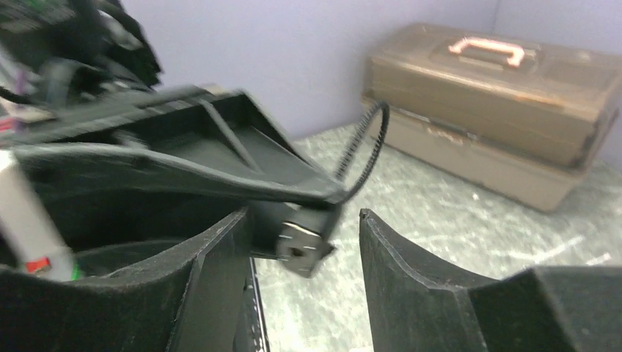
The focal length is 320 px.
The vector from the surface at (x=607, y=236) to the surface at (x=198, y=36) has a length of 80 cm.
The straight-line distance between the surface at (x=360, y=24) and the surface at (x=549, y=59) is 37 cm.
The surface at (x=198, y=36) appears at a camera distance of 62 cm.
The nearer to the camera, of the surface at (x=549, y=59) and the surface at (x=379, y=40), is the surface at (x=549, y=59).
